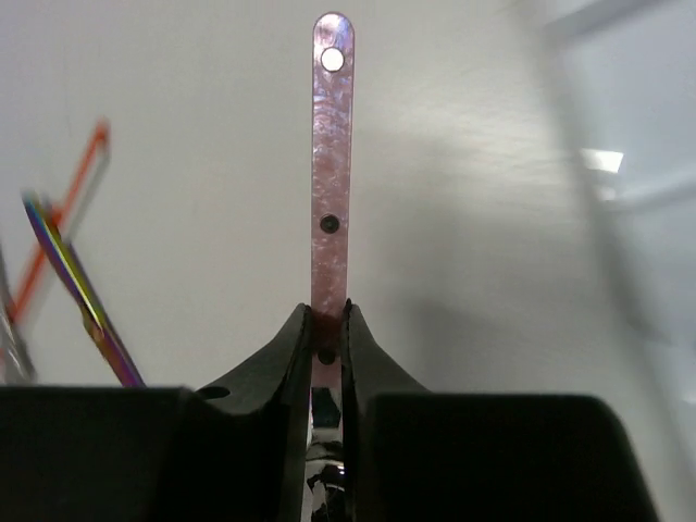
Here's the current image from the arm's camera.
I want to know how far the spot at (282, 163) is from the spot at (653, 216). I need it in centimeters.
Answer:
18.3 centimetres
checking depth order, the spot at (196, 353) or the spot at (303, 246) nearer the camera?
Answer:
the spot at (303, 246)
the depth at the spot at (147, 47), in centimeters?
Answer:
25.0 centimetres
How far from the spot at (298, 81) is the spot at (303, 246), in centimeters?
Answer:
8.9 centimetres
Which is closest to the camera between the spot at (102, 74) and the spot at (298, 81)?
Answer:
the spot at (298, 81)
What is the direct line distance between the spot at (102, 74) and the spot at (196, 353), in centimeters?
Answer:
18.6 centimetres
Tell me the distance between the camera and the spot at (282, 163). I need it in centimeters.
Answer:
23.8 centimetres
